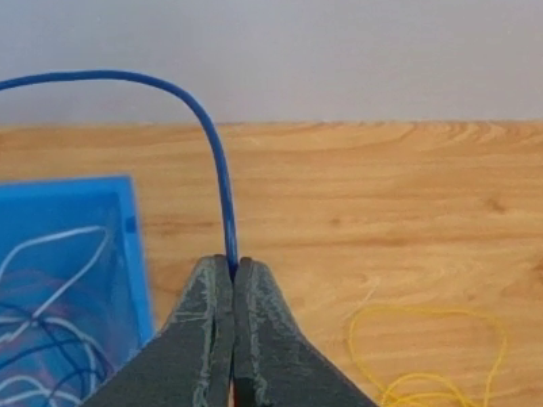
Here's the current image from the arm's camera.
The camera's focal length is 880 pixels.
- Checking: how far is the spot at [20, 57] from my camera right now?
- 0.625 metres
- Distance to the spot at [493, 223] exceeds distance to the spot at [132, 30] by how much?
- 0.137 metres
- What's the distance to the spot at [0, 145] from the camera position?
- 0.686 metres
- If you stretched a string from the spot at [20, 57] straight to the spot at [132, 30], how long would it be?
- 0.083 metres
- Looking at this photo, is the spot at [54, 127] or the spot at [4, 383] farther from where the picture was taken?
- The spot at [54, 127]
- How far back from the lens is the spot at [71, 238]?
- 0.601 metres
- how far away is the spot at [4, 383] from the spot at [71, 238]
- 0.107 metres
